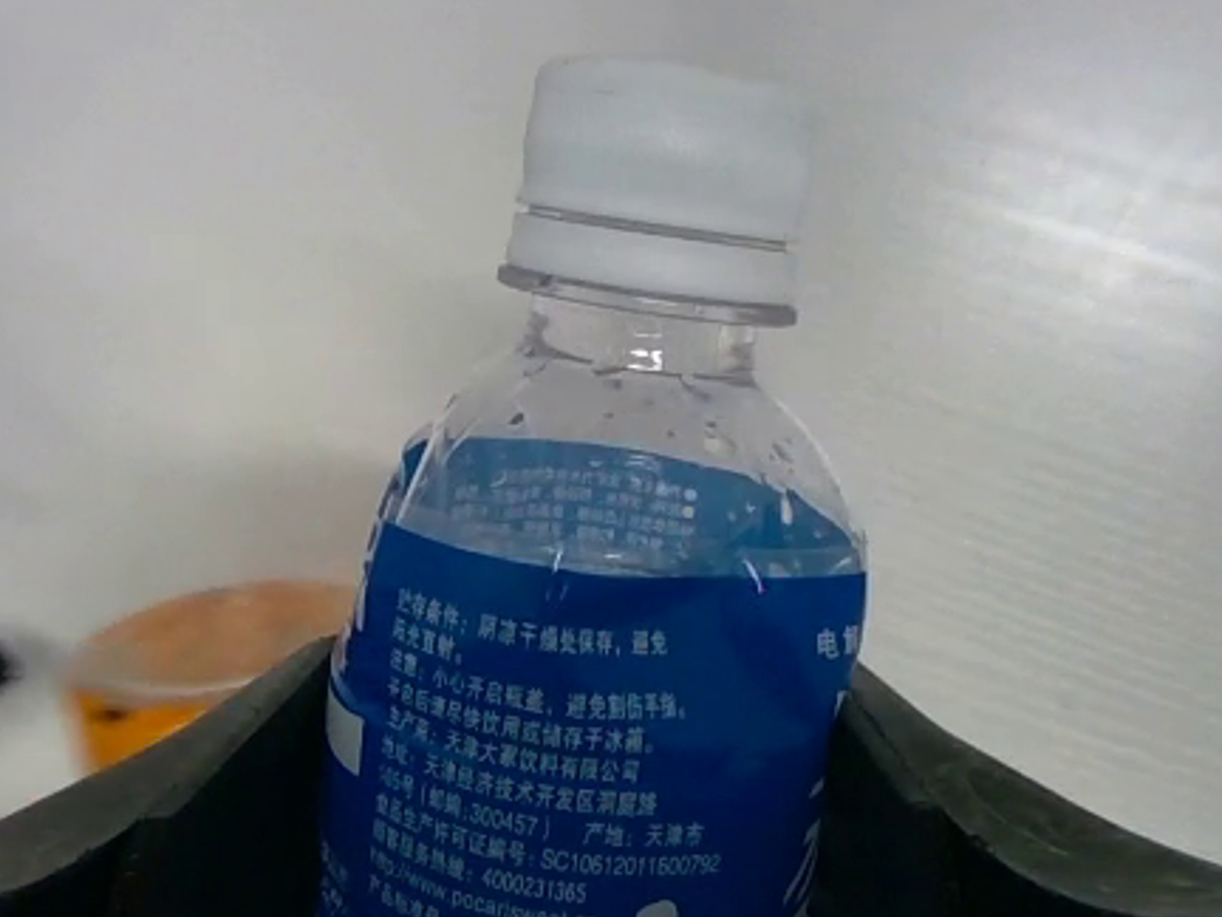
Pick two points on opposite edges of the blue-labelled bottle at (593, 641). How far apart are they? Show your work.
Actual size: about 5.0 cm
Edge pixels: (354, 603), (846, 683)
Size in pixels = sqrt((846 - 354)^2 + (683 - 603)^2) = 498 px
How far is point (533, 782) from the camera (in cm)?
10.0
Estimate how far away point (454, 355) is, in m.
0.244
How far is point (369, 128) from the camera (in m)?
0.244
